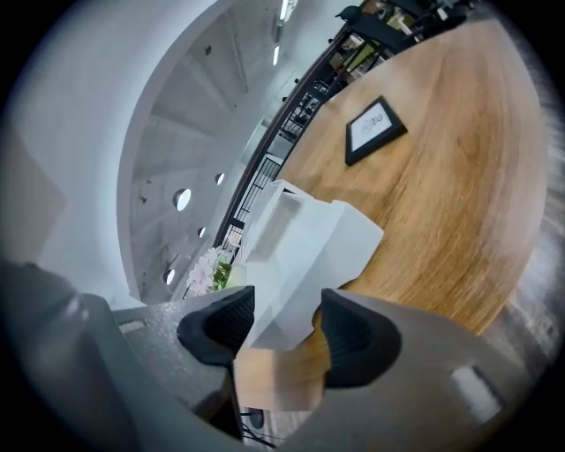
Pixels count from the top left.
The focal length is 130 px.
the spot at pixel (278,190) depth beyond the spot at pixel (244,293): 170 millimeters
the spot at pixel (237,131) distance to camera: 4527 millimeters
foreground pick, the spot at pixel (281,141) vs the spot at pixel (373,166): the spot at pixel (373,166)
